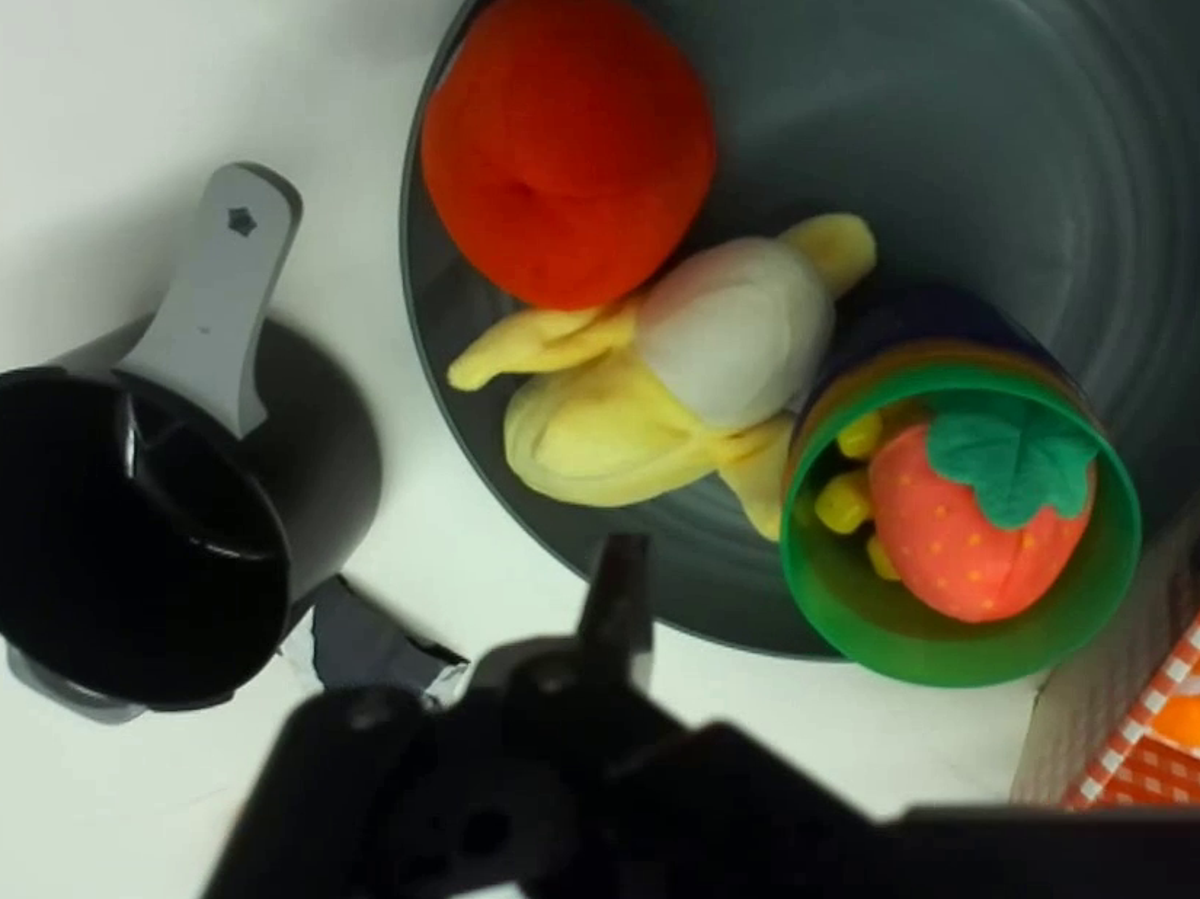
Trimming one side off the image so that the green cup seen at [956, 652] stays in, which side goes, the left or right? left
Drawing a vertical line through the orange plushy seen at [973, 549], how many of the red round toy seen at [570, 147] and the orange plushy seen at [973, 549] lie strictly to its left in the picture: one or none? one
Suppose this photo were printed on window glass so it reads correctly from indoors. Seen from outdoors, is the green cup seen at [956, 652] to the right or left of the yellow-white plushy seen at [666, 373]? left
